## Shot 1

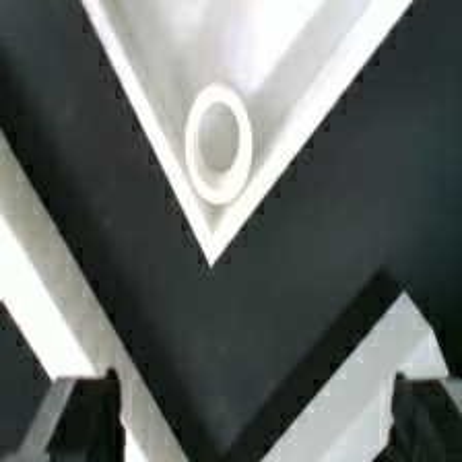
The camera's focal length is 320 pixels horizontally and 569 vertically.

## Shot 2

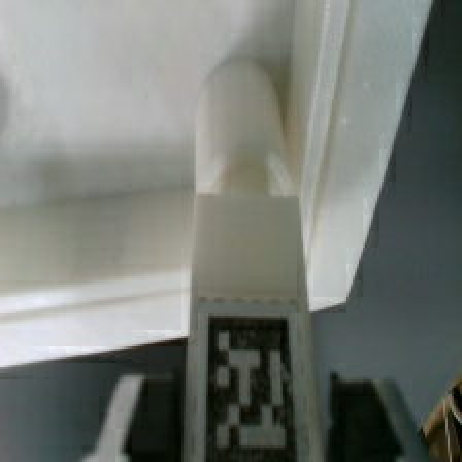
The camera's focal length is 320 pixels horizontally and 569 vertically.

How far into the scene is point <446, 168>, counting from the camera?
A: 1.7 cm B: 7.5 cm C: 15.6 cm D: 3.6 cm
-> C
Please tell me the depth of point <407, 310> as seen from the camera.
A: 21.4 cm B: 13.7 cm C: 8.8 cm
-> A
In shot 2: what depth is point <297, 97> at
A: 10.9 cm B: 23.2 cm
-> A
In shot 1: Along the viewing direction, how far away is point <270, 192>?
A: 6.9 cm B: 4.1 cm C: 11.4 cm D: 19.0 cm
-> D
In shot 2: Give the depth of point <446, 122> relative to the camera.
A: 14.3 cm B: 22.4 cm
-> A
